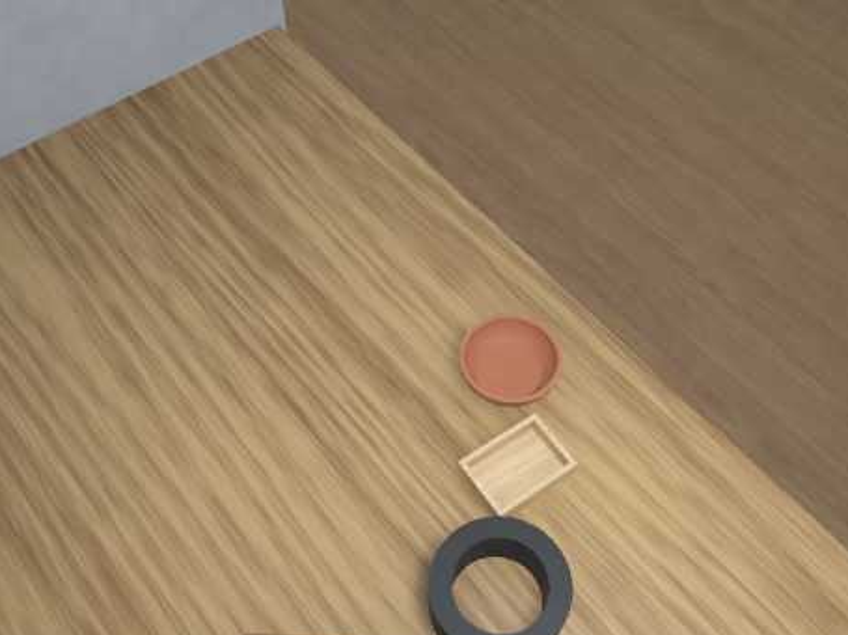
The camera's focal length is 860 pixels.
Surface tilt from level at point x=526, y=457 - 0 degrees
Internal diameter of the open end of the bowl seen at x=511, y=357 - 8.7cm
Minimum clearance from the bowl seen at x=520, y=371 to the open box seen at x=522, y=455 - 1.0cm
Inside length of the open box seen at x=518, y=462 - 7.5cm
